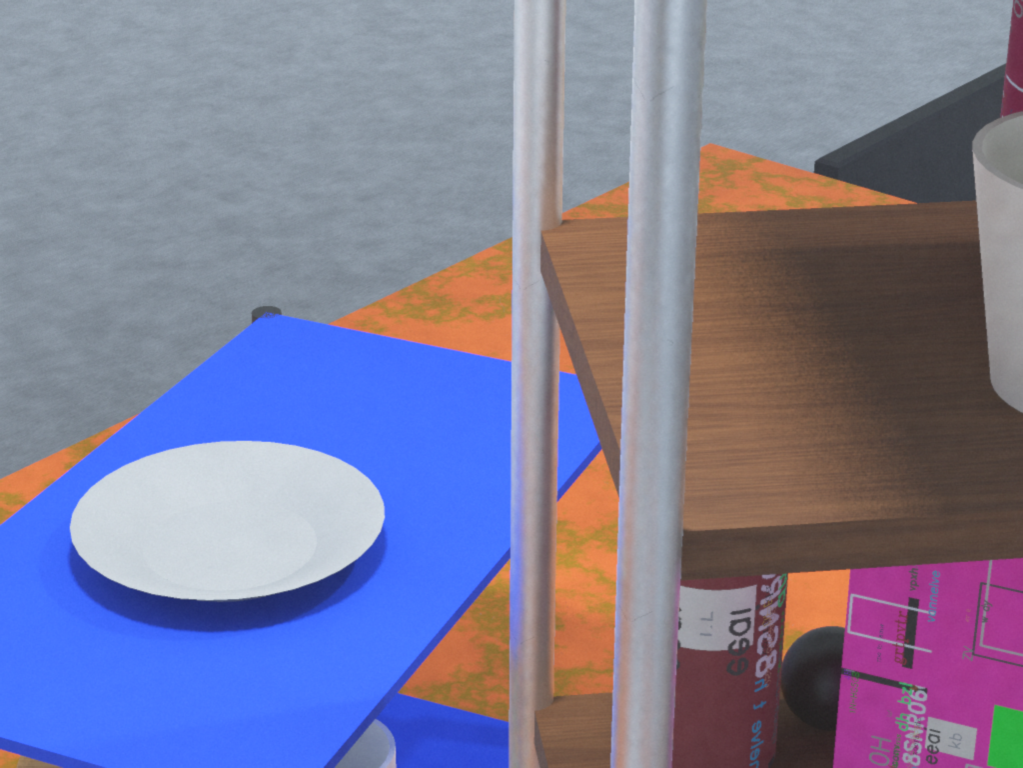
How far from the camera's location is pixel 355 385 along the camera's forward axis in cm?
121.0

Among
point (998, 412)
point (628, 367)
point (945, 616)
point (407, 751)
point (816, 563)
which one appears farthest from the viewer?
point (407, 751)

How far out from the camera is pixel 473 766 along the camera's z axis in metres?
1.305

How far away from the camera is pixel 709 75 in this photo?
4868mm

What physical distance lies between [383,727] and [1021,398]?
1.765ft

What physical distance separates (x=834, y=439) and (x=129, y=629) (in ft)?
1.311

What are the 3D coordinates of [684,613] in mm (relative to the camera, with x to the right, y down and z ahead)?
(65, 86, 868)

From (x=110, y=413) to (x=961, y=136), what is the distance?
1.391 meters

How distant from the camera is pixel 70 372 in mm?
3619

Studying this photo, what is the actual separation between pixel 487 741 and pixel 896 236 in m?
0.557

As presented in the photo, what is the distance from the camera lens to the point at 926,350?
775mm

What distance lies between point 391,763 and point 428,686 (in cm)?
22.3

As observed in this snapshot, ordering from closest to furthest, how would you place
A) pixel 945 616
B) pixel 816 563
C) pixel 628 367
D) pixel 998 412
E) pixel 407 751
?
pixel 628 367 < pixel 816 563 < pixel 998 412 < pixel 945 616 < pixel 407 751

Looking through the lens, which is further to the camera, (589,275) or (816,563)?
(589,275)

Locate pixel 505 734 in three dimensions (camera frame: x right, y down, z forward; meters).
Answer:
(-0.004, 0.202, 1.333)

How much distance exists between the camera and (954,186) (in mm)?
2830

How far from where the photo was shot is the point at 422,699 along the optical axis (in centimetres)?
136.3

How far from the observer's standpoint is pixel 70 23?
5148mm

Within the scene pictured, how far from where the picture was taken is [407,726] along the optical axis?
1.339 m

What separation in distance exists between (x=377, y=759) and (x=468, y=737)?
0.447ft

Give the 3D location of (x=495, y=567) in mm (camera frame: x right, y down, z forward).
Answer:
(-8, 84, 1053)

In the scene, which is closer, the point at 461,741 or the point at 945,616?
the point at 945,616
